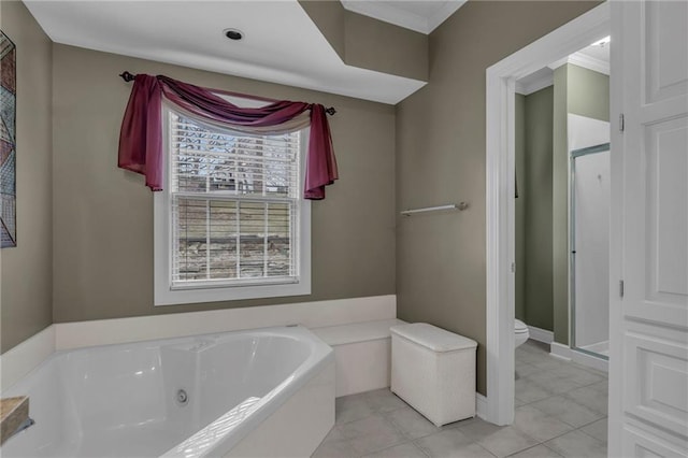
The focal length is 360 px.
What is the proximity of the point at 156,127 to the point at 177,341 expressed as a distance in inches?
55.2

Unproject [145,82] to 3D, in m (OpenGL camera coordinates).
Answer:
(-1.31, 0.97, -2.35)

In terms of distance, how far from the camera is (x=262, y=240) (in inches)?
109

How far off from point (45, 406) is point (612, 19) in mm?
2985

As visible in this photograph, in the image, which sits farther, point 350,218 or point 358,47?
point 350,218

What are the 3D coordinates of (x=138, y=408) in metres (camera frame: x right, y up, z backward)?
(-1.17, -1.02, -2.03)

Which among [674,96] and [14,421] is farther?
[674,96]

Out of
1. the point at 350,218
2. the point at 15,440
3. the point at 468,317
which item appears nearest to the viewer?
the point at 15,440

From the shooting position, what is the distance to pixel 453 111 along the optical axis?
99.7 inches

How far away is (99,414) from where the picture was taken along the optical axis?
6.38 feet

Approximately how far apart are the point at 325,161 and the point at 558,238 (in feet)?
7.78

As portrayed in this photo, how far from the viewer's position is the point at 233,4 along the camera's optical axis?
73.1 inches

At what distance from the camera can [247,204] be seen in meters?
2.73

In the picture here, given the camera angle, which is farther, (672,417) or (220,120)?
(220,120)

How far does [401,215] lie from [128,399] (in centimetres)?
234

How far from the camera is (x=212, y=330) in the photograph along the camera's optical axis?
2.57m

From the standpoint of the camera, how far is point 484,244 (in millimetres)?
2258

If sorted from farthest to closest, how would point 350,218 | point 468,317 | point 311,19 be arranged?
point 350,218, point 468,317, point 311,19

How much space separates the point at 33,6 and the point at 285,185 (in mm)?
1721

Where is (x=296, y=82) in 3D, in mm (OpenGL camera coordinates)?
(-374, 1147, -2779)

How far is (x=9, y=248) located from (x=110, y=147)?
3.00 feet

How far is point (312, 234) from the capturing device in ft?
9.59

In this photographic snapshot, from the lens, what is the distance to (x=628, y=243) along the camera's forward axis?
4.13ft
